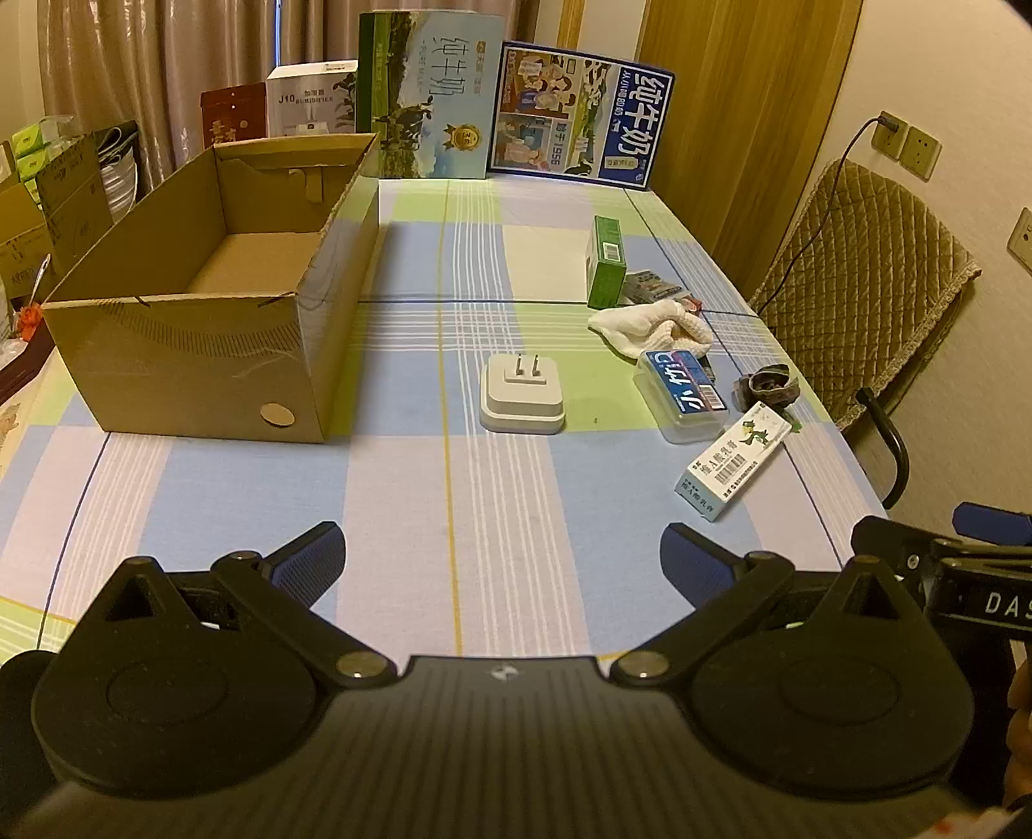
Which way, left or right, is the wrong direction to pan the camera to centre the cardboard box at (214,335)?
right
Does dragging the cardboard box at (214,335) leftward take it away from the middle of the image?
yes
